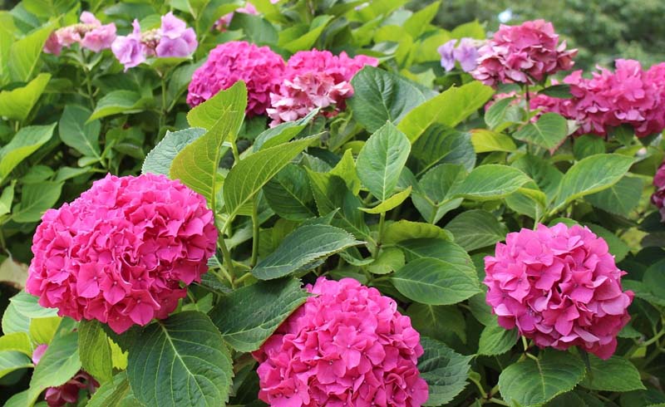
Input: Which is farther from the spot the photo was taken from, the bright pink flower ball at column 122, row 250 or the green stem at column 254, row 231?
Output: The green stem.
Input: Estimate depth: the green leaf at column 210, row 143. Answer in centimetres.
Output: 91.3 cm.
Input: Give the depth of the spot at column 521, row 251 relative to the camera. Answer in centimetres.
Output: 96.0 cm.
Input: Which sits closer to the camera, the spot at column 40, row 277 or the spot at column 350, row 165, in this frame?
Output: The spot at column 40, row 277.
Input: Work out how far the bright pink flower ball at column 122, row 250 is from the green leaf at column 210, row 143. Answer in centimetres.
Output: 11.7 cm.
Input: depth of the spot at column 508, row 326
Answer in centimetres.
Output: 96.7 cm.
